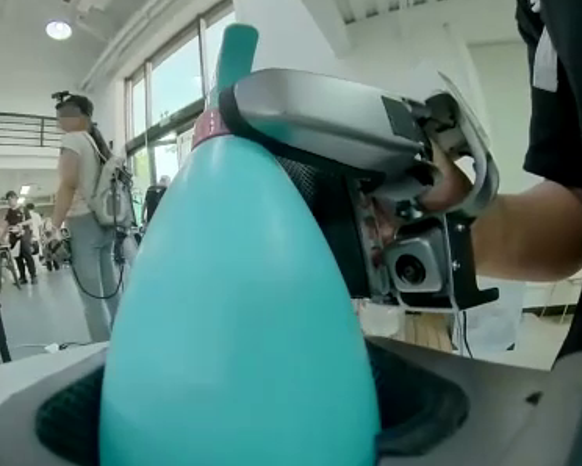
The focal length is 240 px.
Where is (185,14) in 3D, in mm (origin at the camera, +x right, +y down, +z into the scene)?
(-1579, -3742, 2825)

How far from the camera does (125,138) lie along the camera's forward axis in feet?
12.981

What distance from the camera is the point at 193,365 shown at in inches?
2.21

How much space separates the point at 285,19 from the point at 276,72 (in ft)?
10.495

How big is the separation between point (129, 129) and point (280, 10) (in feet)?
12.482

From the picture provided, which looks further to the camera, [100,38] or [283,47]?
[100,38]

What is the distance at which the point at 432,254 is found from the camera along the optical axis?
0.118 metres

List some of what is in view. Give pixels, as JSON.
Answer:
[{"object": "thin pink collar", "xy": [208, 119]}]

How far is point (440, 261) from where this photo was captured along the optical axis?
119mm

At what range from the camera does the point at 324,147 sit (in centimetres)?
8.7

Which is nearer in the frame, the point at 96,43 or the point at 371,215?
the point at 371,215

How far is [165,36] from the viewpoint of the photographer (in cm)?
311.4

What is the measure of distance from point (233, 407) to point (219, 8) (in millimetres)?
4896

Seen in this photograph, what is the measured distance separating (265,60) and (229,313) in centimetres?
311.8

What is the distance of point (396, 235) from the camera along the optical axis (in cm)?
14.8

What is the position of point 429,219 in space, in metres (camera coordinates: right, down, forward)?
(0.080, -0.007, 0.132)

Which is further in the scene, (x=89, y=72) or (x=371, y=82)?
(x=89, y=72)

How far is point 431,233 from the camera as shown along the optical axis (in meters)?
0.123
